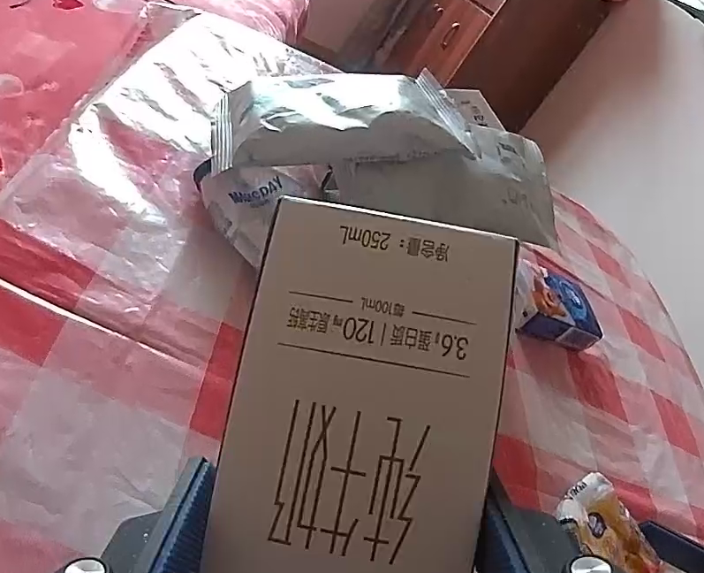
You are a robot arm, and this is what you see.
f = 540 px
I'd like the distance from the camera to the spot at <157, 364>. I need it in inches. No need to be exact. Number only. 7
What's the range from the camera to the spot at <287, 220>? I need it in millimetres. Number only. 112
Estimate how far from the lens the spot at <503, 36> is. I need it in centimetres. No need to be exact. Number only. 150
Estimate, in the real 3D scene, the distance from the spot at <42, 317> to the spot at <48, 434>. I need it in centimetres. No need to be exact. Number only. 5
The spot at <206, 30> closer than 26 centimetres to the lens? no
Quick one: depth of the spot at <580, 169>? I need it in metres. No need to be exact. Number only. 1.36
